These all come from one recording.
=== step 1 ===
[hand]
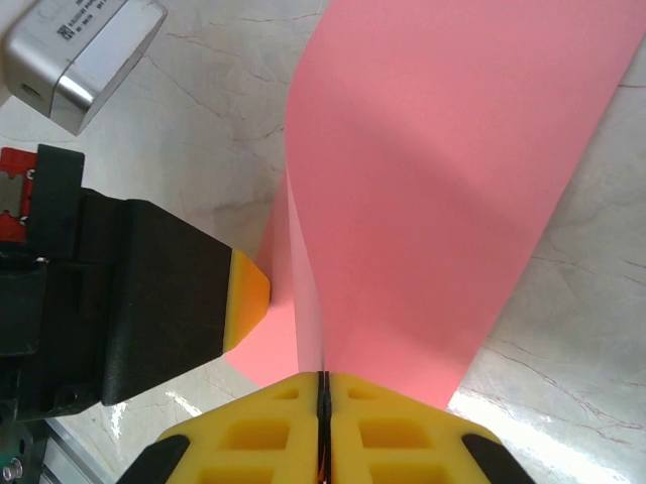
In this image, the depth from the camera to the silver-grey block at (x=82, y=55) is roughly 4.4 in.
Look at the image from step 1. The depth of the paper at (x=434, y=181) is 5.4 in.
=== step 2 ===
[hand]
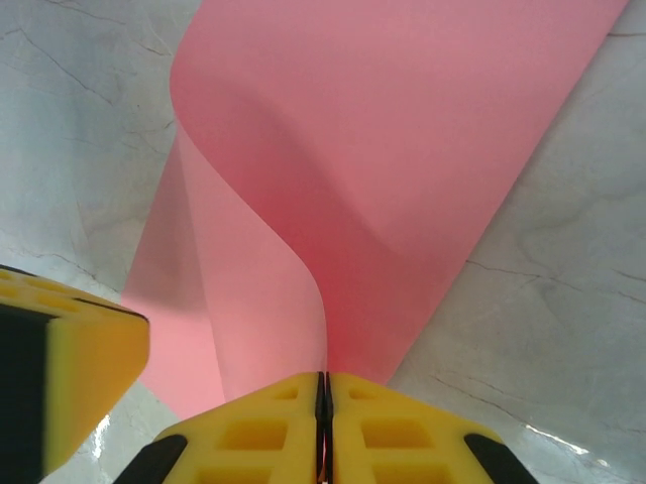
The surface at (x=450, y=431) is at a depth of 2.4 in.
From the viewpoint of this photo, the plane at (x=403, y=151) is 3.9 in away.
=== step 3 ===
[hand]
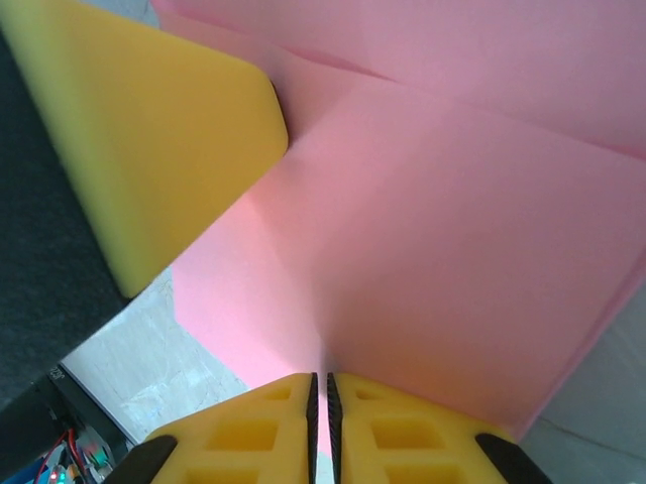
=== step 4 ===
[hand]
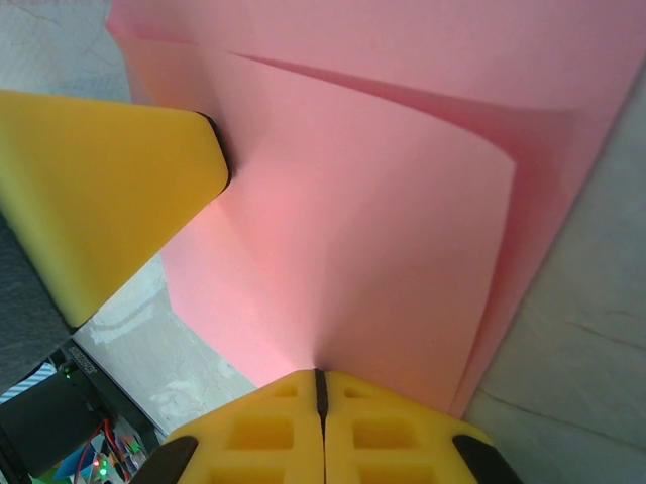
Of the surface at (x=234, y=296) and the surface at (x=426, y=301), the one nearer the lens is the surface at (x=426, y=301).
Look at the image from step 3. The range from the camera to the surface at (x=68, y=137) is 1.6 in.
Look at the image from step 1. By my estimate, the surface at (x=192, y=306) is 4.9 in from the camera.
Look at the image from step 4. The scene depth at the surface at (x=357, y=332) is 3.1 in.
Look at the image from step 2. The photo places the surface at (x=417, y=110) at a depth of 3.8 in.
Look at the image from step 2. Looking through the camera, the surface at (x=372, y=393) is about 3.0 in away.
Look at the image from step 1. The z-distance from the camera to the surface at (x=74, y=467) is 10.0 in.
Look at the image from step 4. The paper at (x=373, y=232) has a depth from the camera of 2.6 in.
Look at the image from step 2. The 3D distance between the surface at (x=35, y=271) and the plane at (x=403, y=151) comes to 6.6 in.
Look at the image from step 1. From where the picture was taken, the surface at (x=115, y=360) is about 4.3 in away.
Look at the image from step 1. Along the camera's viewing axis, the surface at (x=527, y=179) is 4.8 in out.
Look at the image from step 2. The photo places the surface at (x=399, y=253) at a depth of 4.1 in.
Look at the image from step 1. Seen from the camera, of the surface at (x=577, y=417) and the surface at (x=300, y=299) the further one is the surface at (x=300, y=299).
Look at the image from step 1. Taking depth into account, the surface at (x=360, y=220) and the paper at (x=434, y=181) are 1.2 in apart.
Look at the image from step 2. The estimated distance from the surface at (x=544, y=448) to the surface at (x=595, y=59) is 3.5 in.
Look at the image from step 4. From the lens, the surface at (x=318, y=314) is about 3.3 in away.
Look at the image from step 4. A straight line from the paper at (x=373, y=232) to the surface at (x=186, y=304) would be 3.5 in long.
